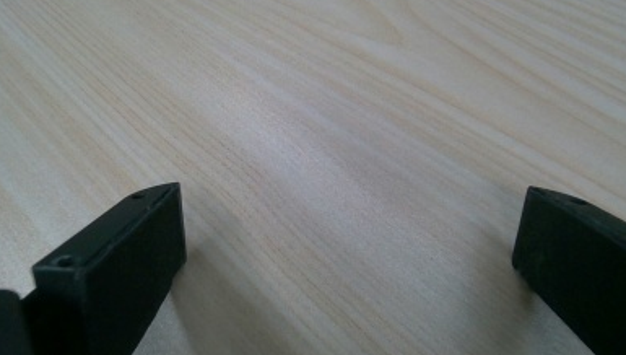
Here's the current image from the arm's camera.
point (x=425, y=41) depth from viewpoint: 0.13 m.
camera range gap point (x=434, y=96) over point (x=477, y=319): 0.03 m.
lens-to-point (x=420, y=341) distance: 0.09 m.
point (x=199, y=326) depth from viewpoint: 0.09 m.
